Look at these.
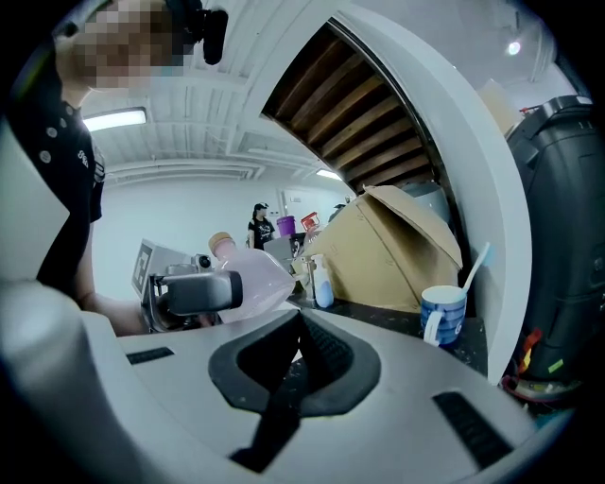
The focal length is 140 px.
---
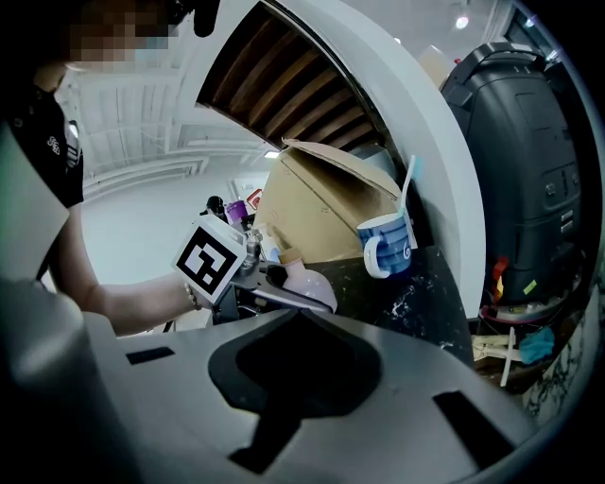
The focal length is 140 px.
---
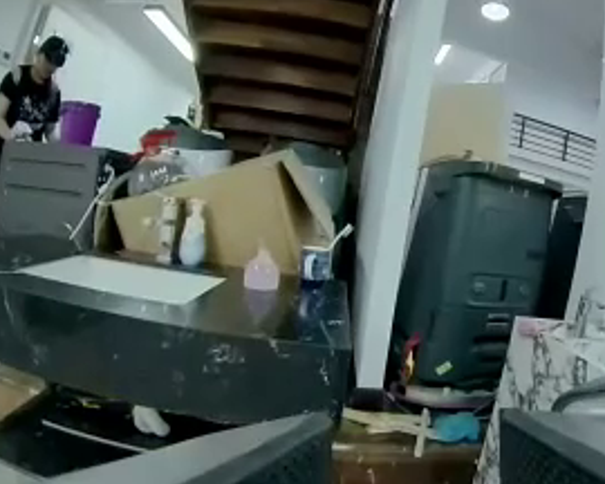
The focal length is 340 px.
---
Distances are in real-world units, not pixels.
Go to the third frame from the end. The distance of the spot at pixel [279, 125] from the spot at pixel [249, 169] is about 1.08 meters.
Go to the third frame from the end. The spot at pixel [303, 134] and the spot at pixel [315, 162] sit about 1.17 meters from each other.
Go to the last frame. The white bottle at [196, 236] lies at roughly 0.94 meters from the camera.
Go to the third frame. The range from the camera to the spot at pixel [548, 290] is 1.33 meters.
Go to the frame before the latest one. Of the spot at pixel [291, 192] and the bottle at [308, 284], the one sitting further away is the spot at pixel [291, 192].
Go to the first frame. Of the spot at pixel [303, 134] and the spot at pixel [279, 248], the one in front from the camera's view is the spot at pixel [279, 248].
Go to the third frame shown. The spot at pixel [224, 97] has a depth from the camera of 2.91 meters.
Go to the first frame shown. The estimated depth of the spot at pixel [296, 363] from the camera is 0.22 meters.
